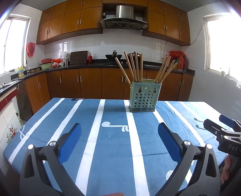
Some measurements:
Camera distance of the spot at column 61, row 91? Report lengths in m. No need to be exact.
1.50 m

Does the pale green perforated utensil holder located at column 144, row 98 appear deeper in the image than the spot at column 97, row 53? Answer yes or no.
No

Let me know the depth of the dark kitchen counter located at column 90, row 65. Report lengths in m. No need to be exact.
1.45 m

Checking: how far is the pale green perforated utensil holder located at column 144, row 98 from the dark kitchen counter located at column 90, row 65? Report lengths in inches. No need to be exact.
53 in

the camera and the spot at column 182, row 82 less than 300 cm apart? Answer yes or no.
Yes

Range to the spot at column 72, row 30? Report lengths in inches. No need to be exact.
48 in

